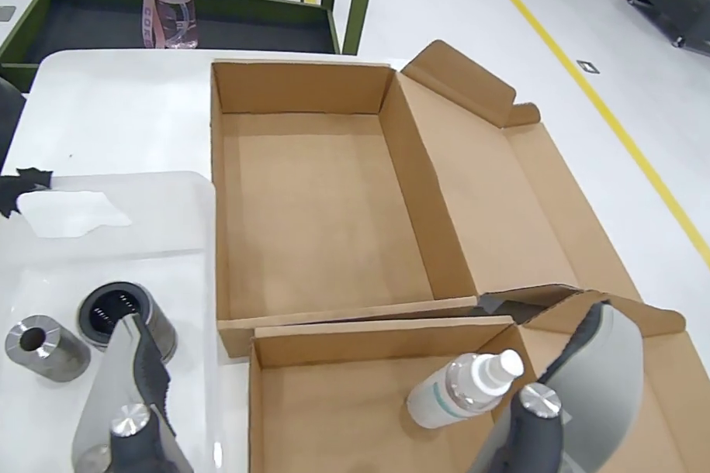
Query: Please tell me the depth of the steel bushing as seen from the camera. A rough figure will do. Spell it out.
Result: two hundred fifty-six millimetres
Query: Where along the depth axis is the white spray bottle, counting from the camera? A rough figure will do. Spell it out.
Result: two hundred thirty-two millimetres
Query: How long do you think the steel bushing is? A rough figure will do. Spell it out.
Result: fifty-nine millimetres
